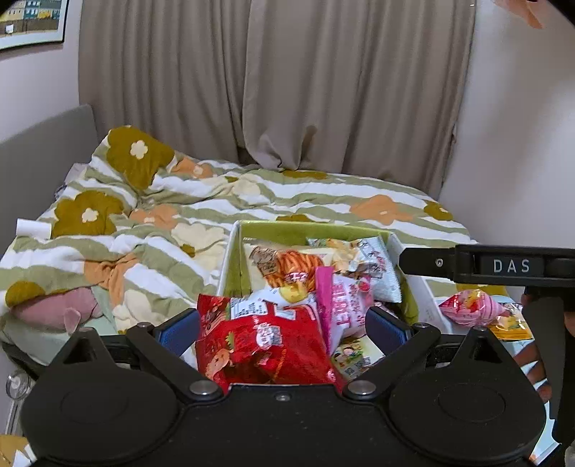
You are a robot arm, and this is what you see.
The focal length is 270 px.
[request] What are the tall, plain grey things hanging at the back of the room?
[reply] Curtains
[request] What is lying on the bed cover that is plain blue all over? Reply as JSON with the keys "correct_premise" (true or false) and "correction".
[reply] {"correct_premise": false, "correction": "The bed cover is not plain blue; it has a pattern of white, green, brown and tan patches. An open box of packets is on it."}
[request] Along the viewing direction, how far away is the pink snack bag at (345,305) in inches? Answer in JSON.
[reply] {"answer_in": 10.5}
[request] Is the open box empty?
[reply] No, it holds several packets.
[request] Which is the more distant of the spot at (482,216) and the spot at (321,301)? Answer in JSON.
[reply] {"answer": "spot at (482,216)"}
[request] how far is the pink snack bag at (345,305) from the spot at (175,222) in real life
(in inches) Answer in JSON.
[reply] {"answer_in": 29.1}
